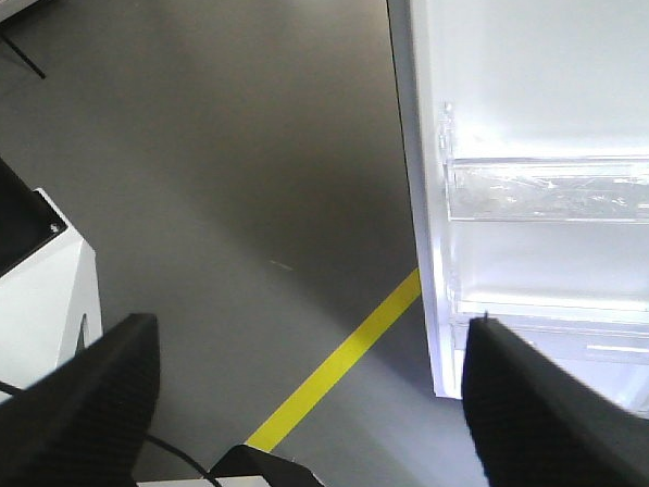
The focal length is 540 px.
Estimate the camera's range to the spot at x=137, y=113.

196.4 cm

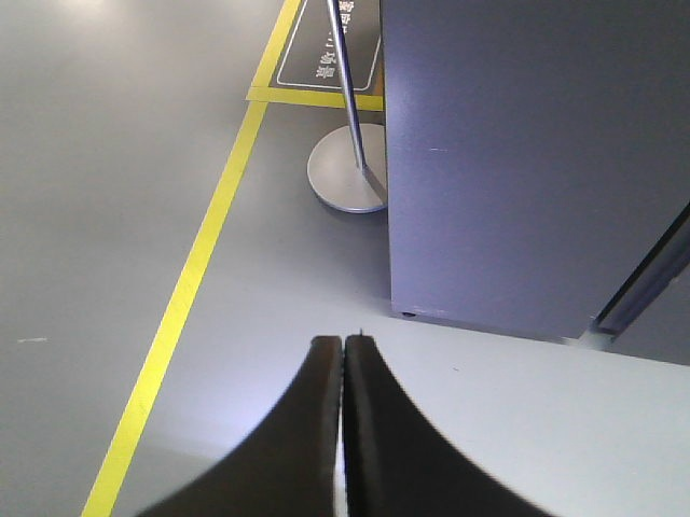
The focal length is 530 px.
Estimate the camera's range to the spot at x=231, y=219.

133.9 cm

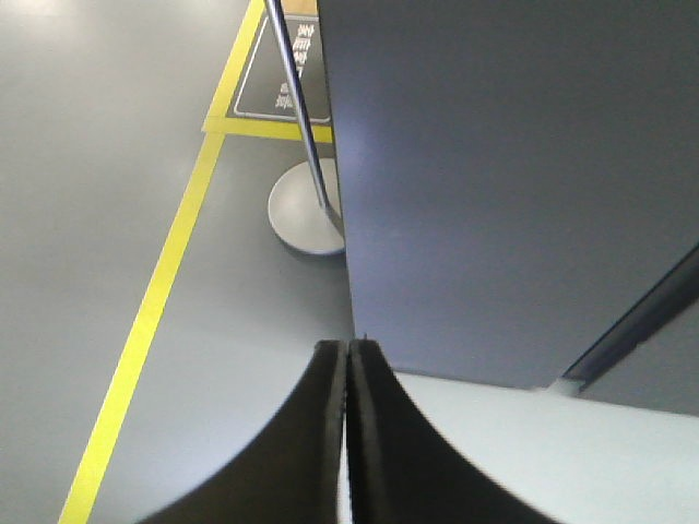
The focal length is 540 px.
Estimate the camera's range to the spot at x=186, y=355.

116.0 cm

